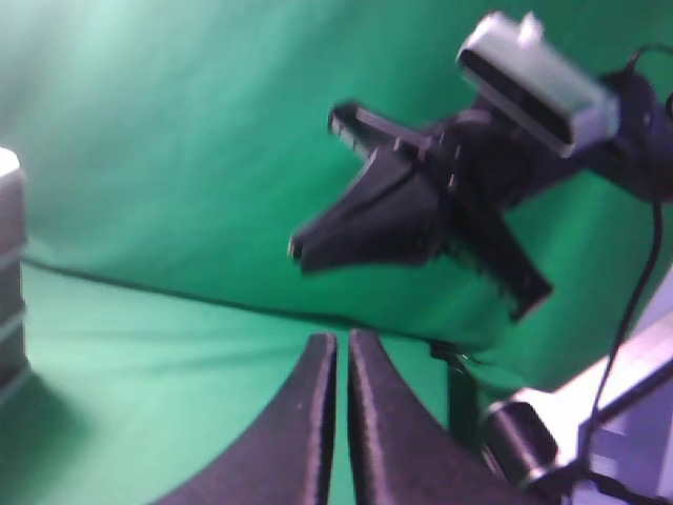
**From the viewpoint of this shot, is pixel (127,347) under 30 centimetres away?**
no

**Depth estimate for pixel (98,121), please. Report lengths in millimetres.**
693

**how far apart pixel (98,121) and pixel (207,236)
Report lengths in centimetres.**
21.0

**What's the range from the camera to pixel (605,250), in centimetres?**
63.6

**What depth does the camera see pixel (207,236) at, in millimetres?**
762

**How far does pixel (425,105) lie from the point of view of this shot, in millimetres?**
612

